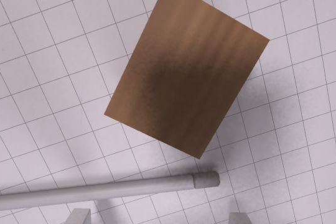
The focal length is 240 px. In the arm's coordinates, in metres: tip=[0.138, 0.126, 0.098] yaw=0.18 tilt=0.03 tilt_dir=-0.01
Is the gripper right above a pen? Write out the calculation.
Pen: at (94, 192)
Going straight down, the gripper lands at: (159, 191)
Offset right in the picture ≈ -0.033 m
Offset up in the picture ≈ 0.004 m
Picture right, in the arm's axes = (cos(yaw), sin(yaw)) = (cos(0.18), sin(0.18)) = (0.984, 0.179)
Picture up, in the arm's axes = (-sin(yaw), cos(yaw)) = (-0.179, 0.984)
Move = offset right * picture right + offset up * picture up = -0.033 * (0.984, 0.179) + 0.004 * (-0.179, 0.984) = (-0.033, -0.002) m
Target = tip + move = (0.138, 0.126) + (-0.033, -0.002) = (0.105, 0.124) m
Distance to move = sqrt((-0.033)^2 + (-0.002)^2) = 0.033 m
Lined up (within 0.02 m)? 0.033 >= 0.02, so no
